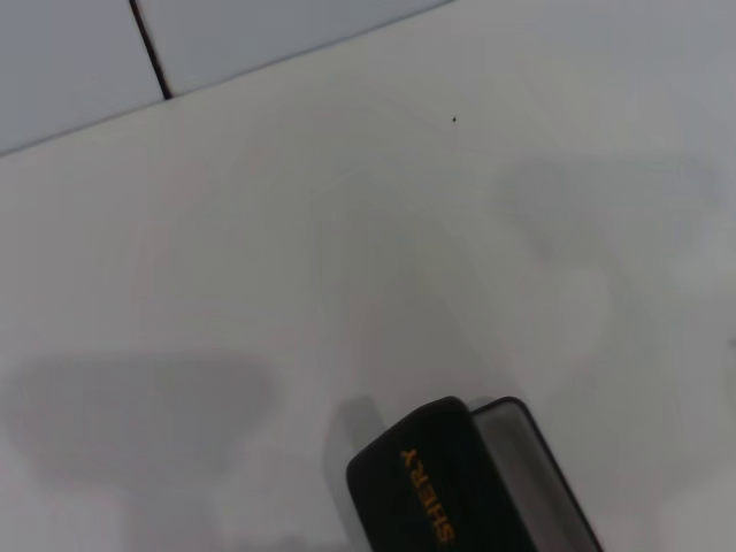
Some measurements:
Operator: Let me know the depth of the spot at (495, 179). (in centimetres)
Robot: 35.1 cm
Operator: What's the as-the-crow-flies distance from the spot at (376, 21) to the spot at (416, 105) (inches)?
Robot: 2.1 in
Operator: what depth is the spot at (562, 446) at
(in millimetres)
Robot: 301 mm
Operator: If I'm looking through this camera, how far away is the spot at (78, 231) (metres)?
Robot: 0.329 m
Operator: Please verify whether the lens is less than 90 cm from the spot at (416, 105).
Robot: yes
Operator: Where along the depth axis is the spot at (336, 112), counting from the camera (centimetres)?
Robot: 36.2 cm
